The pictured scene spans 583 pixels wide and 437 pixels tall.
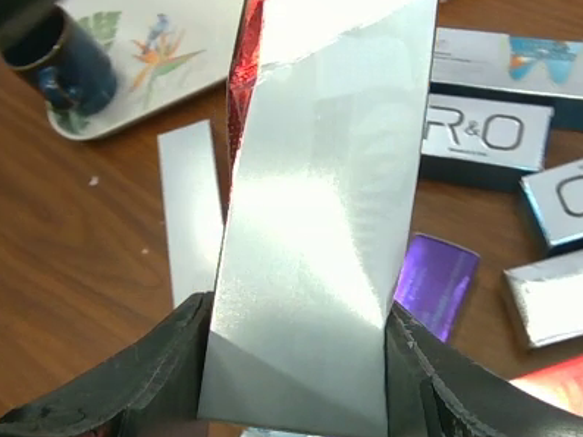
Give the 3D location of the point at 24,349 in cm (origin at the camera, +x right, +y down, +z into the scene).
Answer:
(-20.8, 10.2, 44.5)

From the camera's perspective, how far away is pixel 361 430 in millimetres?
116

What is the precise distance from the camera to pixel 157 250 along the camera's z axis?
448mm

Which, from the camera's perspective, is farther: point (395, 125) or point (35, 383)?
point (35, 383)

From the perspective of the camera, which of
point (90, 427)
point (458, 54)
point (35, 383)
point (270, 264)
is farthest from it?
point (35, 383)

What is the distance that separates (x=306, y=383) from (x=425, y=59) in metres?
0.07

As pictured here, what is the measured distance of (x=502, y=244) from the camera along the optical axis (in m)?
0.38

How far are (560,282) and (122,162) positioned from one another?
34.9cm

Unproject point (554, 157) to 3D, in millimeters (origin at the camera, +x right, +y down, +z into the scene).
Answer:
(179, -42, 392)

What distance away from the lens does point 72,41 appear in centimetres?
45.2

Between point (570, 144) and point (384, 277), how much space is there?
1.077ft

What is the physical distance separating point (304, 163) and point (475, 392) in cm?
6.0

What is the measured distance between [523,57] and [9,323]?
43.1 centimetres

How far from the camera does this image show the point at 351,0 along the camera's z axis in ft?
0.43

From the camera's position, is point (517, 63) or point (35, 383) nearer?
point (517, 63)

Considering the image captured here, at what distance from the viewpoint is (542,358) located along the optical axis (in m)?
0.34

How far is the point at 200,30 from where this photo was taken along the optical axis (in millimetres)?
517

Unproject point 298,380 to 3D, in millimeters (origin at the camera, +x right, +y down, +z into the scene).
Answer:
(1, 33, 117)

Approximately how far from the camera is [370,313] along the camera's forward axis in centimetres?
11.8

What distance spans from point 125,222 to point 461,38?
290mm

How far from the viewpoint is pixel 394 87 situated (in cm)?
12.7

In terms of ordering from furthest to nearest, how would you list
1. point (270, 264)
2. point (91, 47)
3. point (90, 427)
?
point (91, 47) > point (270, 264) > point (90, 427)

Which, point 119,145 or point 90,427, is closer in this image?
point 90,427
